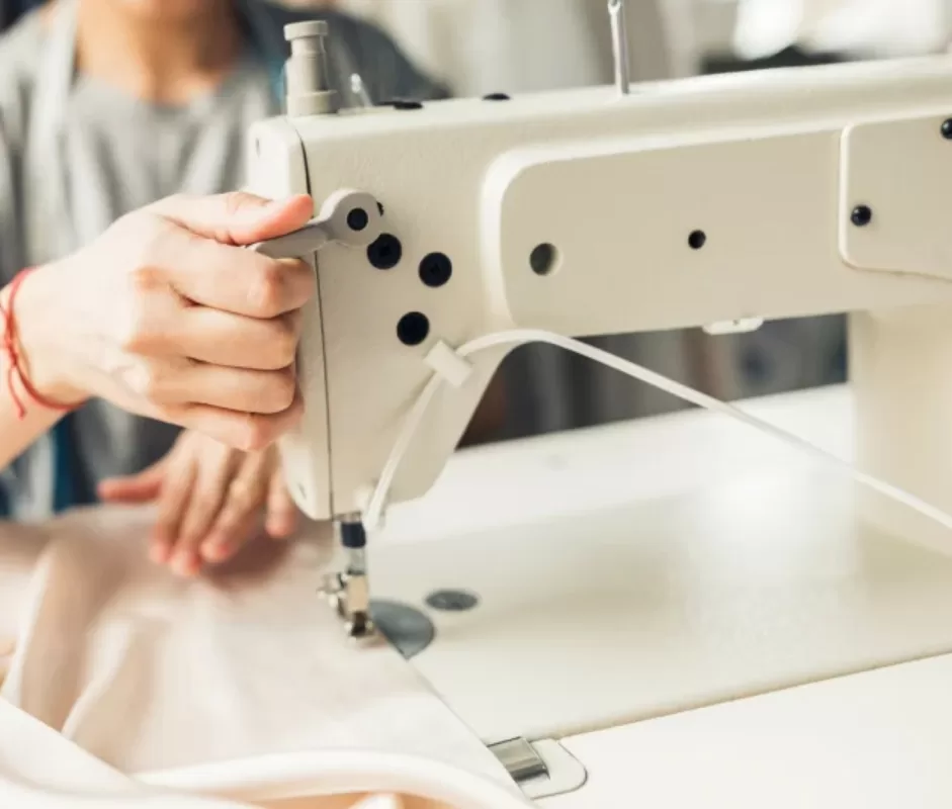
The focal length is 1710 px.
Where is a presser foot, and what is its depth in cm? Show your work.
Position in the image: (351, 603)
Edge pixels: (337, 573), (367, 638)
Size in pixels = sqrt((367 - 337)^2 + (638 - 573)^2) = 72 px
True size: about 3.2 cm
Depth = focal length * true size / size in pixels = 1710 * 3.2 / 72 = 76.0 cm
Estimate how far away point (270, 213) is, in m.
0.666
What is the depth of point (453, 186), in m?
0.704
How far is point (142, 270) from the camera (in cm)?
68.4
